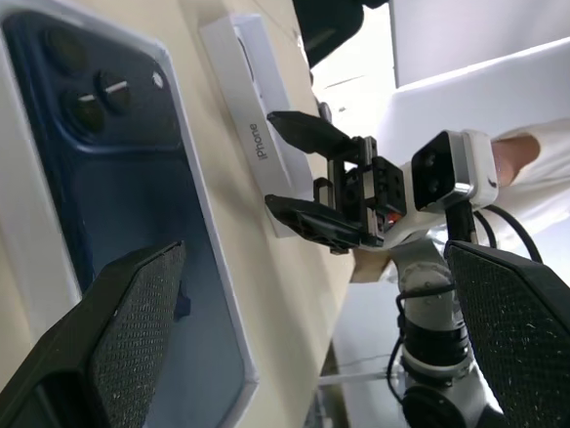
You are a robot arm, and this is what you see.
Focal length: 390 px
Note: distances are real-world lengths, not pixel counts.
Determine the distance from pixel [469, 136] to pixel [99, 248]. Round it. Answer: 21 centimeters
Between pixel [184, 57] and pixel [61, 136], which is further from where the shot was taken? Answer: pixel [184, 57]
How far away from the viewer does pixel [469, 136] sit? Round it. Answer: 23 centimeters
